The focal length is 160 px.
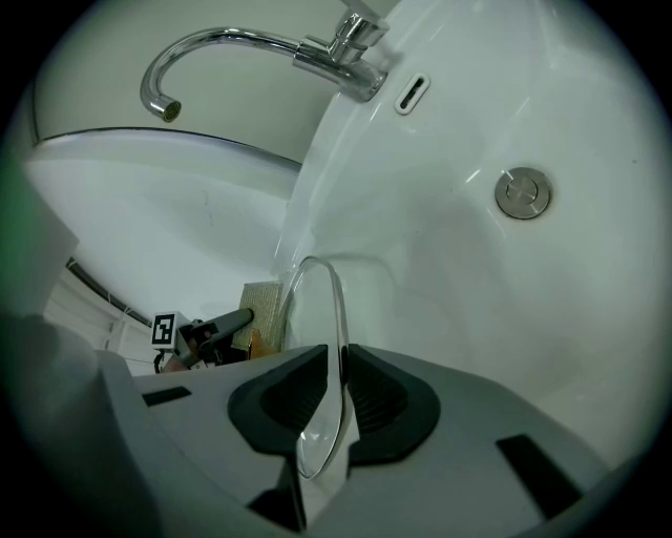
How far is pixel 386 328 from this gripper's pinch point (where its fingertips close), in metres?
0.155

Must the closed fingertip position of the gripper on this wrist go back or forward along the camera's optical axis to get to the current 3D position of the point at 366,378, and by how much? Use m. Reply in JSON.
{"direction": "back", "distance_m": 0.025}

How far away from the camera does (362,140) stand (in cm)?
15.3

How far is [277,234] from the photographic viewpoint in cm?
39.9

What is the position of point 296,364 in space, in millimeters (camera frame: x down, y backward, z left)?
(52, -77, 22)

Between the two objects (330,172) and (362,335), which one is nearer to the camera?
(330,172)

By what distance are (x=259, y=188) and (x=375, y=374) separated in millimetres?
371

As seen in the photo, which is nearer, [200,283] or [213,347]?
[213,347]

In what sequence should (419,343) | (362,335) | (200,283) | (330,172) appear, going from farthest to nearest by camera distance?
(200,283), (362,335), (330,172), (419,343)

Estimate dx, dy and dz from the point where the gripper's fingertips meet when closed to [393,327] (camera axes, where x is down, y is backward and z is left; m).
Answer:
(0.036, -0.117, -0.090)

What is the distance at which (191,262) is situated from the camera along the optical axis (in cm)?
47.2

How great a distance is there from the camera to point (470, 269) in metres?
0.148

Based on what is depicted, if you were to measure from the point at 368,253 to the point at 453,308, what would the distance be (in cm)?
15.4

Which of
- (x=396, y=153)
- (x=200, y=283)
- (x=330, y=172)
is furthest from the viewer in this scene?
(x=200, y=283)

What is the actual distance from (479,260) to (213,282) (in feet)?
2.737

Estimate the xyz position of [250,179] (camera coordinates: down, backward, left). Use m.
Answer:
(-0.199, -0.300, 0.195)

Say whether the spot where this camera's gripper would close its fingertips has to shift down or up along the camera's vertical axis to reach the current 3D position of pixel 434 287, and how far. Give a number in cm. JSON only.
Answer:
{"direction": "up", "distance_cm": 2.8}

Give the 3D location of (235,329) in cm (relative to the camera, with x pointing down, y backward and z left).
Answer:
(10.0, -22.4, 16.7)

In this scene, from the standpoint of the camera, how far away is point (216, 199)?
0.294 meters

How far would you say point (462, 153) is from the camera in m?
0.136

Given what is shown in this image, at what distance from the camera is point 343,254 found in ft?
0.932

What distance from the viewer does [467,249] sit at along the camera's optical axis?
0.501 ft

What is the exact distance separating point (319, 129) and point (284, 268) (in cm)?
36.5

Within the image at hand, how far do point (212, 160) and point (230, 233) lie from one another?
19.5cm

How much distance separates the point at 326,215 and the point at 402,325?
196 millimetres

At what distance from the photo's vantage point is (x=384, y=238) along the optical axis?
0.242 meters

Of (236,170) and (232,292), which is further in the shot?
(232,292)
